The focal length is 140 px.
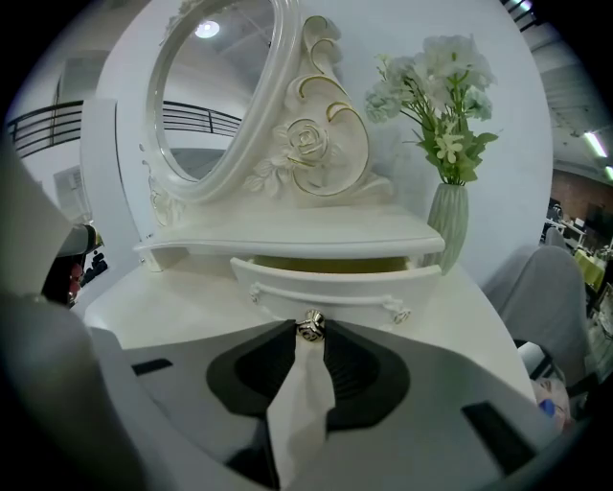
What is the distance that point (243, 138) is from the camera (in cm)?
19.1

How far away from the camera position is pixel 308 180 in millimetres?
207

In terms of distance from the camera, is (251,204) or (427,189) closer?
(427,189)

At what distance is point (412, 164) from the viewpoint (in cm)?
16.0

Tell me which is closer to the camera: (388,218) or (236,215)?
(388,218)

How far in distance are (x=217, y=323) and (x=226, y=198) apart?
0.234 m

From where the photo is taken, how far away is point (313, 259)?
0.128 meters

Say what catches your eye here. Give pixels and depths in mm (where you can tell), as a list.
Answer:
- small metal drawer knob (311, 324)
- mirror (207, 86)
- shelf (287, 242): 115 mm

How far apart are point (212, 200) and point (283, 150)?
0.194 meters

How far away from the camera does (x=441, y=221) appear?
0.465 ft

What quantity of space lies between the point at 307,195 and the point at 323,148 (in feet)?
0.242

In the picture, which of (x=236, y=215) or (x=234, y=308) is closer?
(x=234, y=308)

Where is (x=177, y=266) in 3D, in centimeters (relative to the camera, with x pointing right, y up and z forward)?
(-37.0, -5.3, 32.8)

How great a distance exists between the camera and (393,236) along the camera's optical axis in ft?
0.321

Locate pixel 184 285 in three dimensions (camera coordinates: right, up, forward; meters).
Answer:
(-0.256, -0.078, 0.241)

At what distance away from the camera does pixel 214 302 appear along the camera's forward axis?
0.630 ft

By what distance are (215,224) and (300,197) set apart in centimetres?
16.6

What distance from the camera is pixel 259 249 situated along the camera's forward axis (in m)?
0.124
